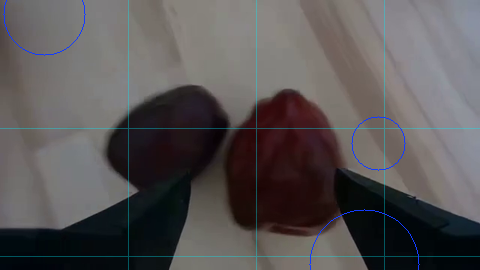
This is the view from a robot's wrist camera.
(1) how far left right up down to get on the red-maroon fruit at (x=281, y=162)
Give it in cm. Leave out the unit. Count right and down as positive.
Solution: [0.9, -0.2]
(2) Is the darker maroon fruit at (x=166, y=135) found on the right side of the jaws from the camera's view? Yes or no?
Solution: no
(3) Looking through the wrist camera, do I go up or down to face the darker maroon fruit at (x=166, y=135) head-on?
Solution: up
